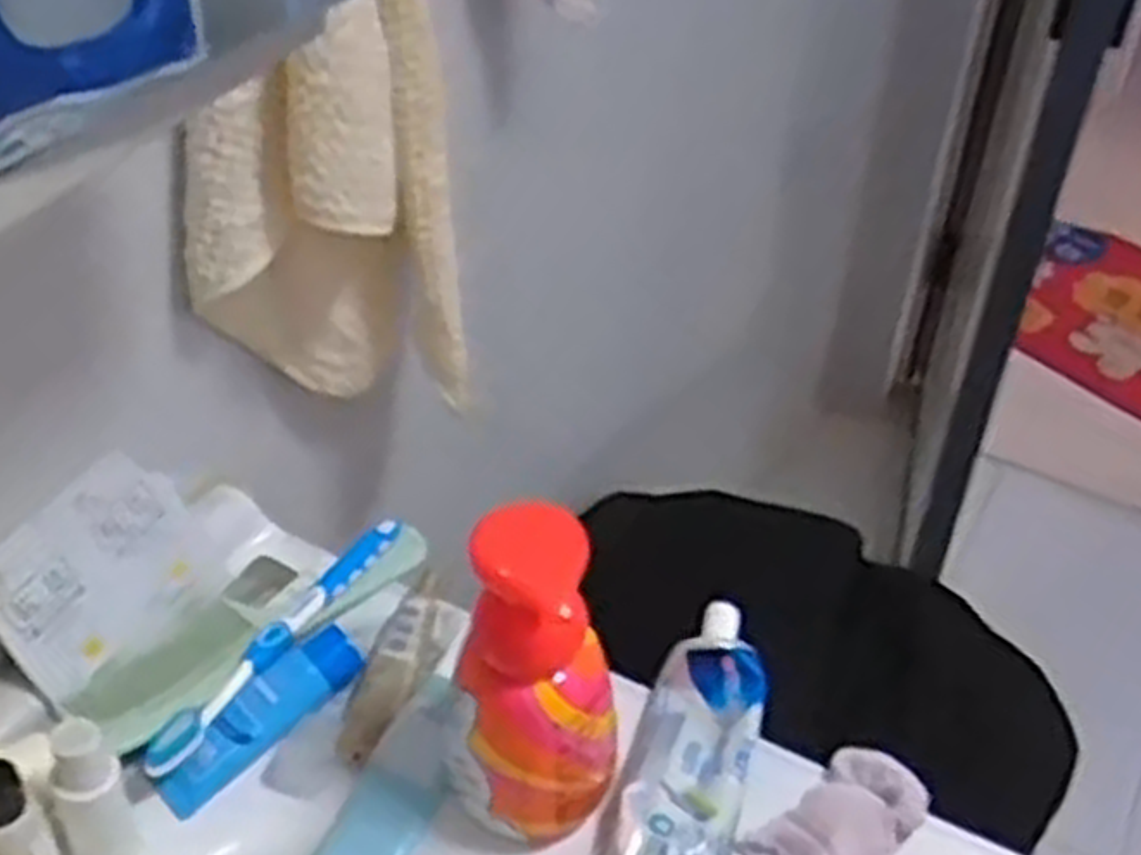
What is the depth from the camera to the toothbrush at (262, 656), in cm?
65.2
